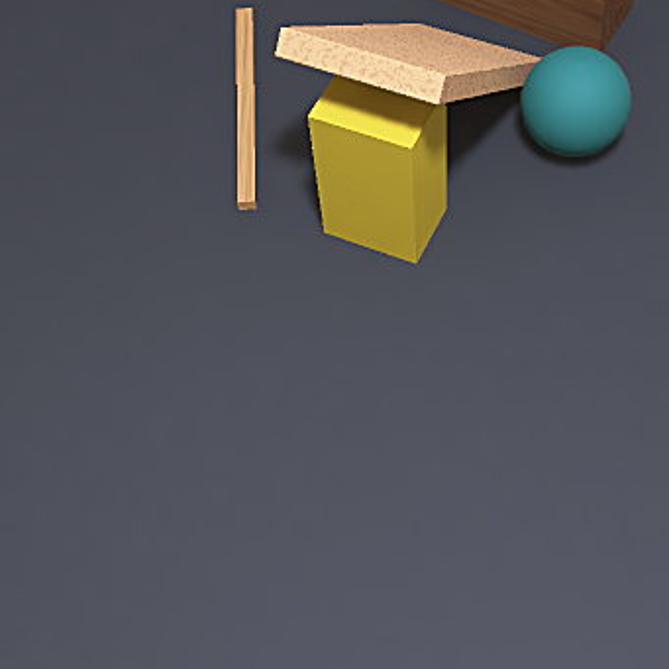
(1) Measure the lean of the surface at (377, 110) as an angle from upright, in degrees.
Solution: 90
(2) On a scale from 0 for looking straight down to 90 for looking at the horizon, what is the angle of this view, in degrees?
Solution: 34
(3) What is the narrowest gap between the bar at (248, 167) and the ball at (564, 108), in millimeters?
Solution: 142
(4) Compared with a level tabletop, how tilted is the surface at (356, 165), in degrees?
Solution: 90
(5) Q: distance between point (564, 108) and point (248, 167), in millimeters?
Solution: 168
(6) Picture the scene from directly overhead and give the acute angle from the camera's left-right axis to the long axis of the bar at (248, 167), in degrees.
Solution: 87
